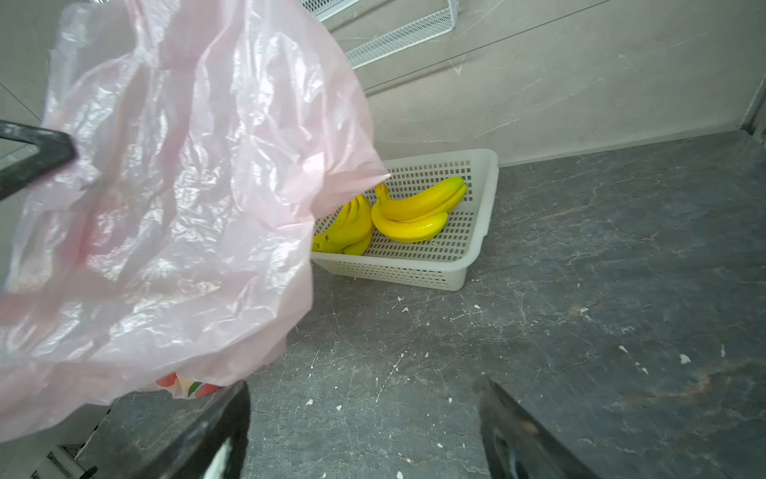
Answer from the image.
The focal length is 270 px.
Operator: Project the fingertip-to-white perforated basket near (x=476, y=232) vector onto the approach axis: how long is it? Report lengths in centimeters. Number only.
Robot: 26.3
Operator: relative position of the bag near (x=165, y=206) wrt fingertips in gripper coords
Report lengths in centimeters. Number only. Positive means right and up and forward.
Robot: -12.6, 3.1, 9.2
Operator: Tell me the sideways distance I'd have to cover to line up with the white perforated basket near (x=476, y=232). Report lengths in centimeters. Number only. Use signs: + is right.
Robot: 14.0
